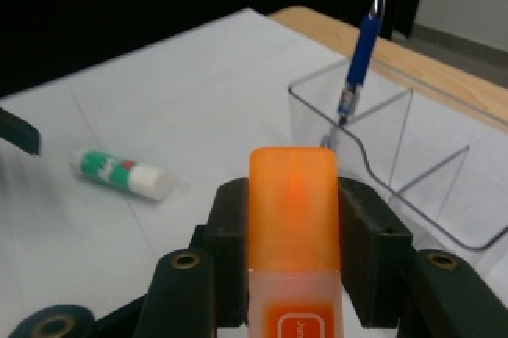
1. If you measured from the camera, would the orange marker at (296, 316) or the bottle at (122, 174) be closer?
orange marker
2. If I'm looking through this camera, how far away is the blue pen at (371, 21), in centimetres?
19
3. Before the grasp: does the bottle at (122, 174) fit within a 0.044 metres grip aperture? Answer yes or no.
Yes
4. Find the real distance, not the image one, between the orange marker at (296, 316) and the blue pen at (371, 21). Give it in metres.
0.18
